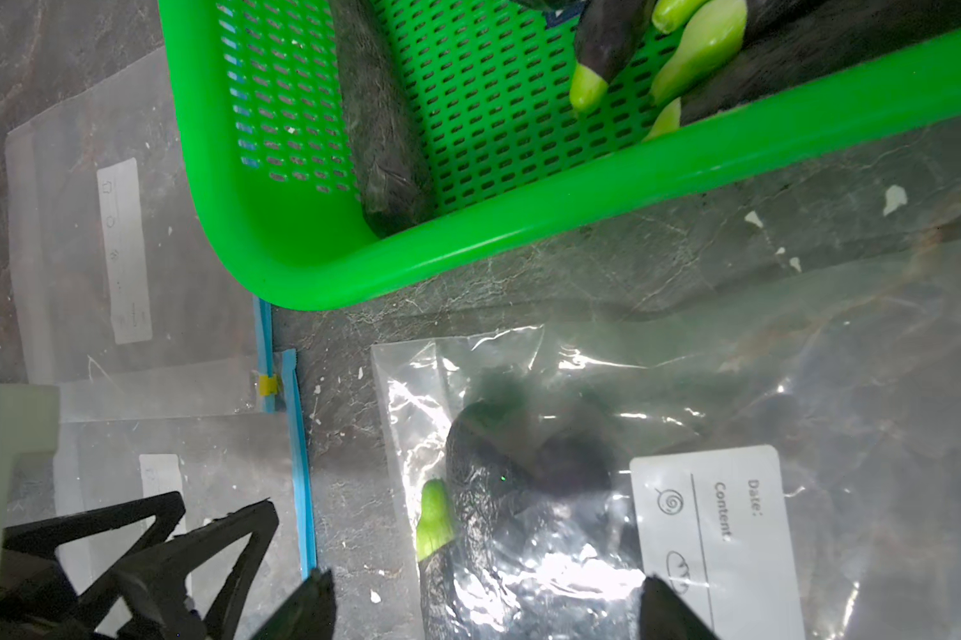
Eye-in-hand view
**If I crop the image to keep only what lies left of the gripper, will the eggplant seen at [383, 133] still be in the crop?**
yes

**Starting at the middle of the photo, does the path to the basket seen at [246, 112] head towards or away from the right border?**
away from

